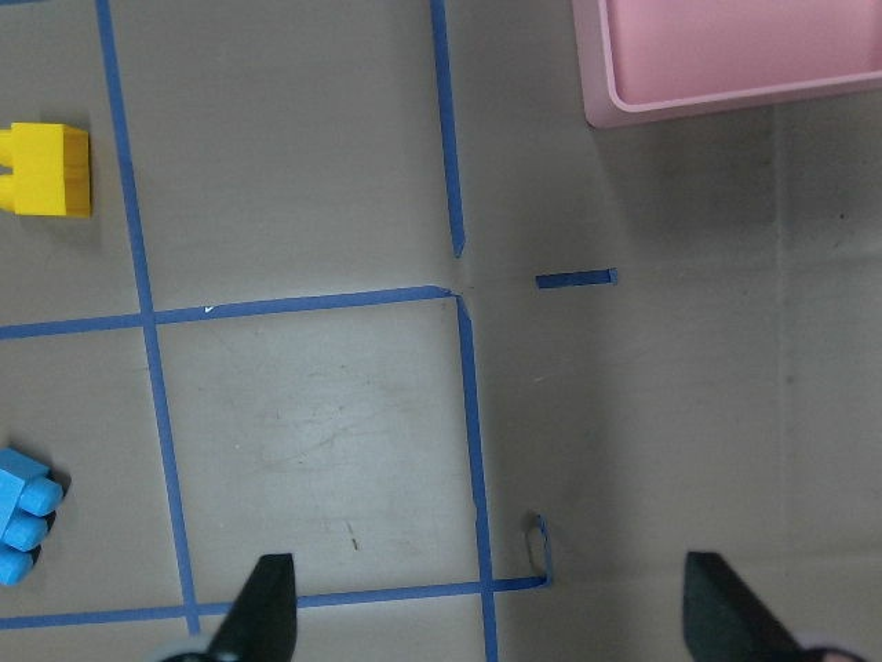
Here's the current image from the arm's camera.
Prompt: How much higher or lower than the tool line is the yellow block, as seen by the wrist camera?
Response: up 14.0 centimetres

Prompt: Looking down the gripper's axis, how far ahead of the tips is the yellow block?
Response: 29.9 centimetres

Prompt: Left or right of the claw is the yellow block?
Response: left

